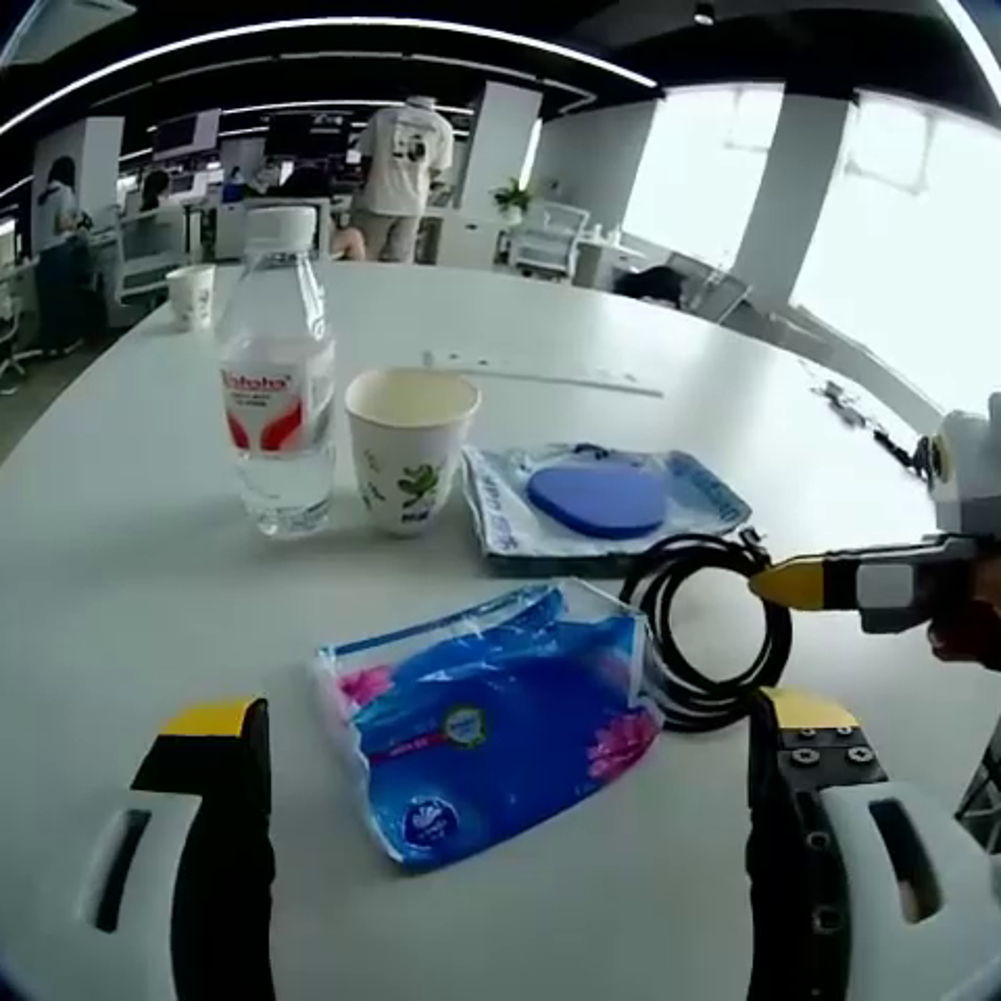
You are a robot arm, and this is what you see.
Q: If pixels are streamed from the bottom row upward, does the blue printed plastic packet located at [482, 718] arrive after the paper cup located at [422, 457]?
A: No
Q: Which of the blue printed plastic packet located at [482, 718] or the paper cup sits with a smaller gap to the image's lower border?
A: The blue printed plastic packet
